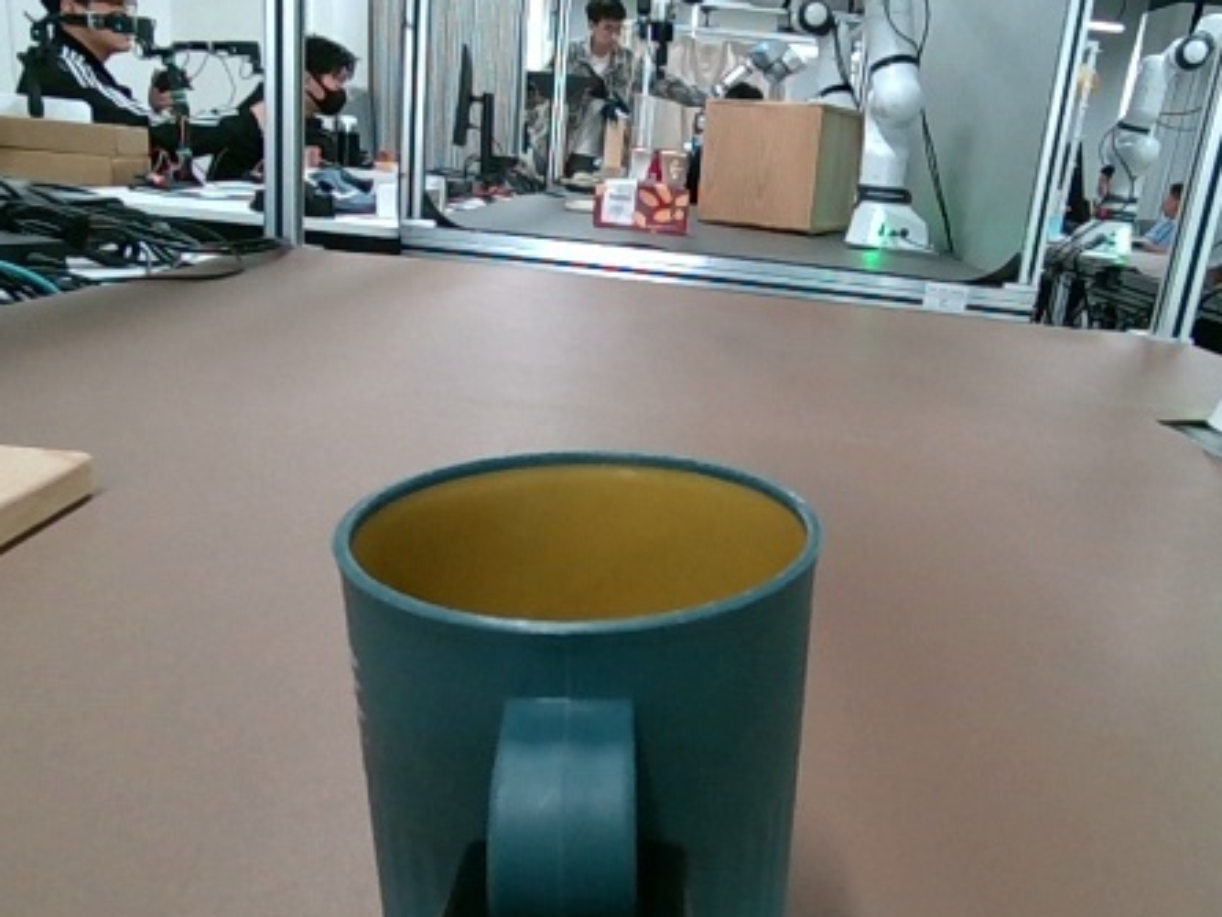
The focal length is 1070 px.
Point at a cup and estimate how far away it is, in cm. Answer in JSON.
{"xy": [580, 627], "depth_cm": 14.1}
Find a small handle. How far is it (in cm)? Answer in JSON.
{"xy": [561, 841], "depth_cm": 12.4}
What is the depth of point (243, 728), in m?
0.286
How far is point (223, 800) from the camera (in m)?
0.256
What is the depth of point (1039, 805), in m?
0.286
